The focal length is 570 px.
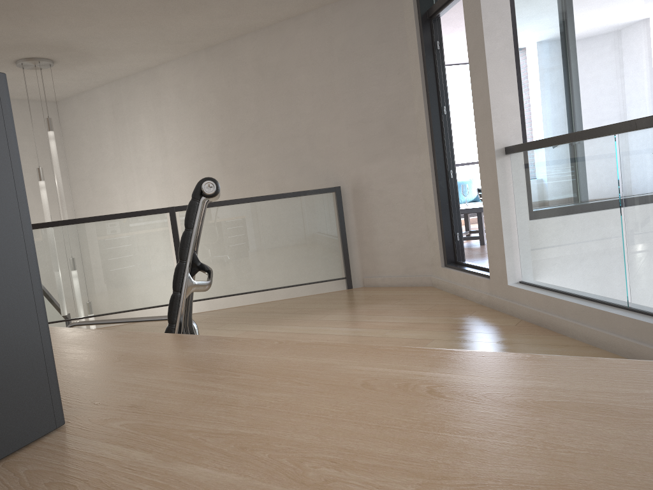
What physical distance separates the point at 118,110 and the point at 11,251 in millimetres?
7362

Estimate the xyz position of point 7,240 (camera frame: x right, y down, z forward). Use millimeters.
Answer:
(-276, -4, 490)

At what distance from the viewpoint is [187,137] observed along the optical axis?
6.62 metres

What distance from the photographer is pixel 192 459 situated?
43 centimetres

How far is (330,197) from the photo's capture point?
5.44 meters

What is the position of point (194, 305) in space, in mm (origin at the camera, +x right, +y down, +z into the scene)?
(-1620, 749, 6959)

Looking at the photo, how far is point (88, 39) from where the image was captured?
5.45 m

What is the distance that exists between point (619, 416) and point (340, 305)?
14.3ft

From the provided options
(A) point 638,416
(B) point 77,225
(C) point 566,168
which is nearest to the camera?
(A) point 638,416

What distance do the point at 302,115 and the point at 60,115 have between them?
4.22m

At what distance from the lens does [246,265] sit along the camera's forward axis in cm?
533

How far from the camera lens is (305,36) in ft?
18.1

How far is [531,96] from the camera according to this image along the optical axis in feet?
12.7

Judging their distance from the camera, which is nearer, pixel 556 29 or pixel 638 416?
pixel 638 416

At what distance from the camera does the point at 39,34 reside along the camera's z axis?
16.8 feet

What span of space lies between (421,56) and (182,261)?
13.7 ft

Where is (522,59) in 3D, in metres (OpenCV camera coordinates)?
(1.33, -1.26, 3.83)

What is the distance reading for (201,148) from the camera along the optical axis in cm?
652

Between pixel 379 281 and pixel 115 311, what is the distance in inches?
96.9

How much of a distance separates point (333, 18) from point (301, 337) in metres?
3.12

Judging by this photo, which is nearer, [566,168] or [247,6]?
[566,168]

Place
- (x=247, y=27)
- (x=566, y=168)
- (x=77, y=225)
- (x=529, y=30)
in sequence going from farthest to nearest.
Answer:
(x=247, y=27) → (x=77, y=225) → (x=529, y=30) → (x=566, y=168)

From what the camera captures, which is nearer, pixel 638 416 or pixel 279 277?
pixel 638 416
